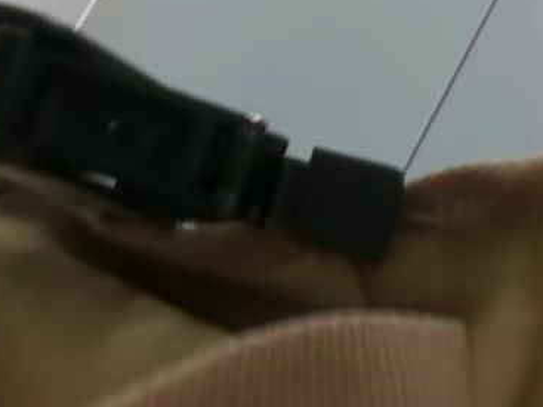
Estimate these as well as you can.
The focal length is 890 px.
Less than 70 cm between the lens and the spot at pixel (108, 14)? no
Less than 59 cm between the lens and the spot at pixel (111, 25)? no
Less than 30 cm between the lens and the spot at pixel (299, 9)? no
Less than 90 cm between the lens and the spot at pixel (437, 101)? yes
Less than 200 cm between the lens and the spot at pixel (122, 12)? yes
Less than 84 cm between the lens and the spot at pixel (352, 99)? yes
